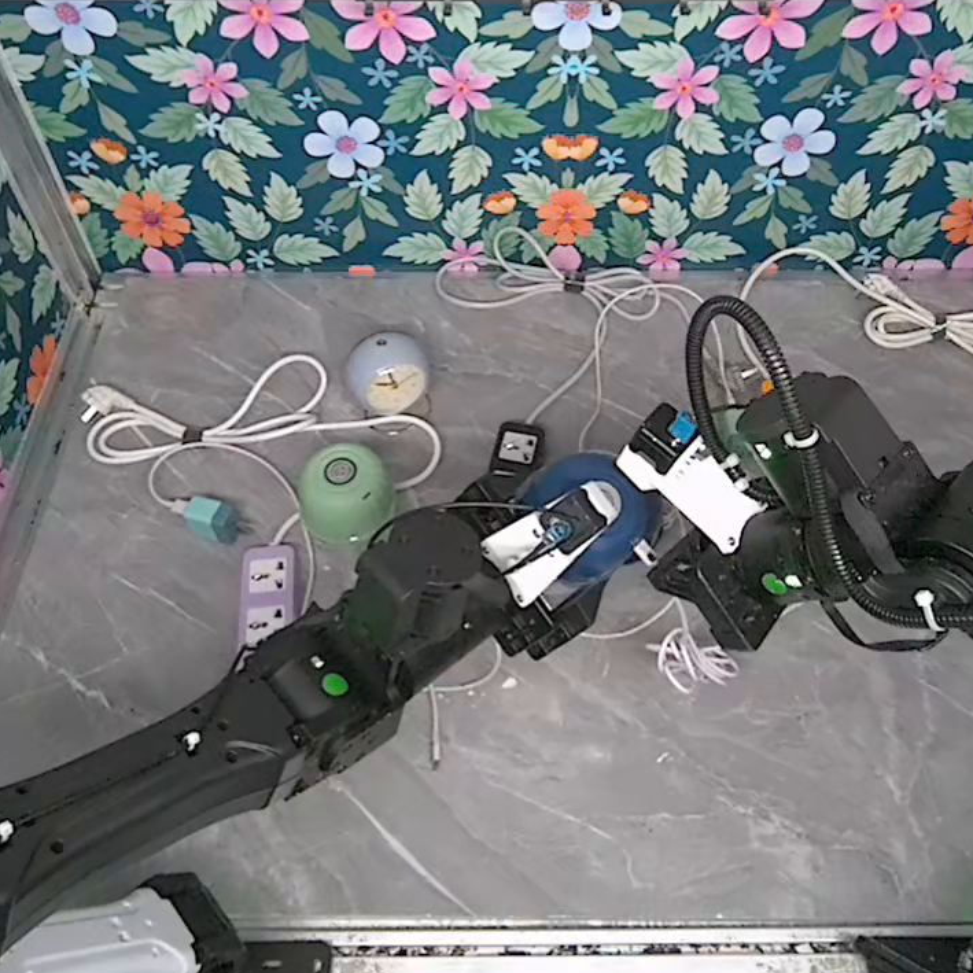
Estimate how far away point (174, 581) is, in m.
0.97
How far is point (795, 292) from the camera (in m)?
1.21
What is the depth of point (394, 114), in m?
1.09
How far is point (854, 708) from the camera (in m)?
0.90
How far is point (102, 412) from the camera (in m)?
1.08
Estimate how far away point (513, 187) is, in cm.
116.8
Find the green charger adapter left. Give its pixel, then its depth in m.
(214, 520), 0.976 m
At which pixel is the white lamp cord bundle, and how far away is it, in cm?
(902, 320), 117.3 cm
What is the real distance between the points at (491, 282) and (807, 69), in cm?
43.0
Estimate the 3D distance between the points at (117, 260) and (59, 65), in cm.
28.2
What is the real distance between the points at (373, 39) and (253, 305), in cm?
36.3
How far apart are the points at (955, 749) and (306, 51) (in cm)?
89.9
